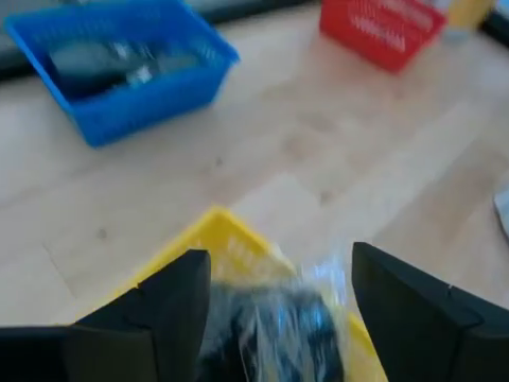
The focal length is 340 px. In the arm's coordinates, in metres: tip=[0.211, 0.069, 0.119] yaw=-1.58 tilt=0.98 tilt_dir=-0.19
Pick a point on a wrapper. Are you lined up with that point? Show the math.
Wrapper: pixel (277, 319)
Spot straight below the gripper: (224, 324)
Error right in the image ≈ 0.026 m
Error up in the image ≈ 0.001 m
Image right, in the arm's axes = (cos(yaw), sin(yaw)) = (cos(-1.58), sin(-1.58)) = (-0.009, -1.000)
Image up, in the arm's axes = (-sin(yaw), cos(yaw)) = (1.000, -0.009)
Move = error right × image right + error up × image up = 0.026 × (-0.009, -1.000) + 0.001 × (1.000, -0.009) = (0.001, -0.026) m
New position = tip + move = (0.211, 0.069) + (0.001, -0.026) = (0.212, 0.043) m
Distance to move = √(0.001² + (-0.026)²) = 0.026 m
Lined up (within 0.02 m)? 0.026 ≥ 0.02, so no
